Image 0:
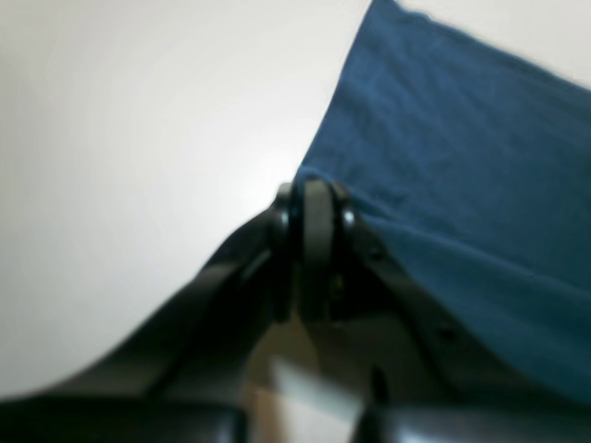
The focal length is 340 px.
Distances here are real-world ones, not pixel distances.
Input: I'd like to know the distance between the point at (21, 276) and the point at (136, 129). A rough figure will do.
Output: approx. 0.11 m
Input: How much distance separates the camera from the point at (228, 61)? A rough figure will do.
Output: approx. 0.26 m
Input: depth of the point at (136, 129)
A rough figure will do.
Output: approx. 0.23 m
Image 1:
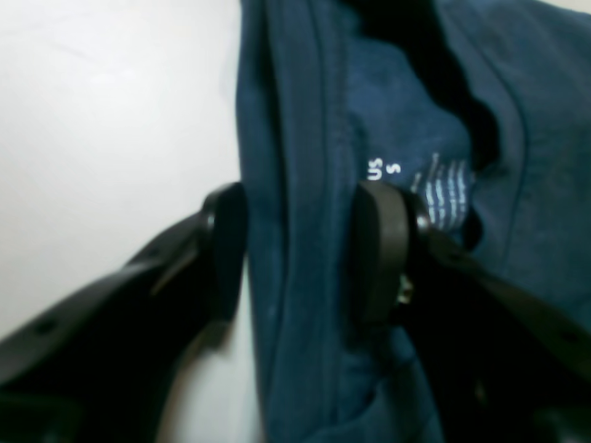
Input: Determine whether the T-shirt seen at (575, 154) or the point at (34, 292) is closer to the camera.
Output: the point at (34, 292)
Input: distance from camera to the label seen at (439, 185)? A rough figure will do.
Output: approx. 0.12 m
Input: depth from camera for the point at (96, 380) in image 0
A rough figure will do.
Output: approx. 0.05 m
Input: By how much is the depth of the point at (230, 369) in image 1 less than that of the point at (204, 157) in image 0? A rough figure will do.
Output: 0.11 m
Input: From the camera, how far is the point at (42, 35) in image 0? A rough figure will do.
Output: approx. 0.25 m
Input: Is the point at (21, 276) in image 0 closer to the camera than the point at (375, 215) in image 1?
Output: no
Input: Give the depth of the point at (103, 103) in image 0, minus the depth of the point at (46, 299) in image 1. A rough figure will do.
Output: 0.14 m
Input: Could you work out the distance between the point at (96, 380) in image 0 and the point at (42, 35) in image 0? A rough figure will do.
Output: approx. 0.30 m
